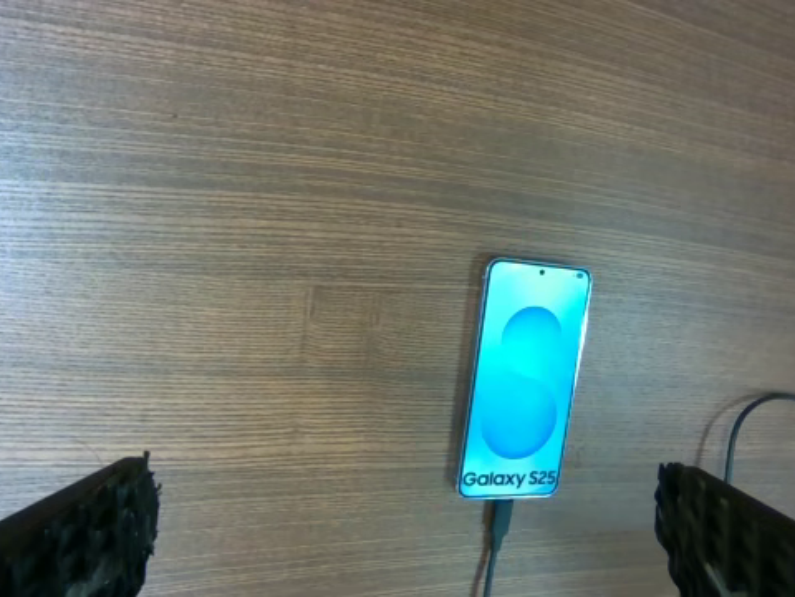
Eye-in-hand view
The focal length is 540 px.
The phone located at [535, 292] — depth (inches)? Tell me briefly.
The distance between the lens and the phone located at [535, 292] is 12.5 inches.
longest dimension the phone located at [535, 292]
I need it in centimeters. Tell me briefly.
Taking its longest dimension, the phone located at [535, 292] measures about 14.6 centimeters.
